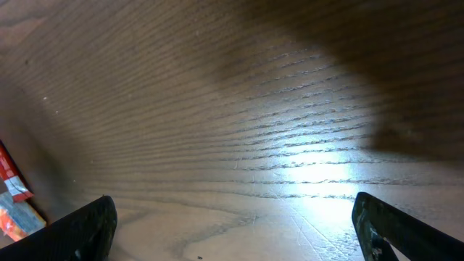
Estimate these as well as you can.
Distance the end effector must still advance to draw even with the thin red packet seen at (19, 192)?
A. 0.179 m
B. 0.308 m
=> A.
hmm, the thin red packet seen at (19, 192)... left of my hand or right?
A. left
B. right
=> A.
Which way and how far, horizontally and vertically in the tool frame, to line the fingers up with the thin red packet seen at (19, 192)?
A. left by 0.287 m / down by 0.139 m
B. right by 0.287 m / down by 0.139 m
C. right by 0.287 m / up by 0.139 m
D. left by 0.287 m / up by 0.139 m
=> A.
